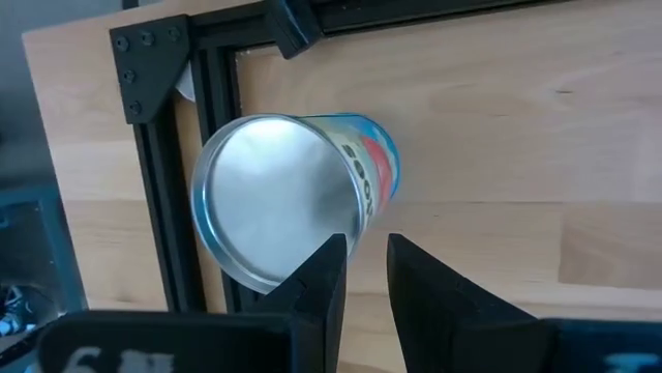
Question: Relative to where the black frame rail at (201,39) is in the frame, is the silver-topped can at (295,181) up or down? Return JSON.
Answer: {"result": "down"}

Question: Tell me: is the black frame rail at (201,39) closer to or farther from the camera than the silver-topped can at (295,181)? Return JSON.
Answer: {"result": "farther"}

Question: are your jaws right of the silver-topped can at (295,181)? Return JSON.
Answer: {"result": true}

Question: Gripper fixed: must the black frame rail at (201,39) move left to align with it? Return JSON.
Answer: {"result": false}

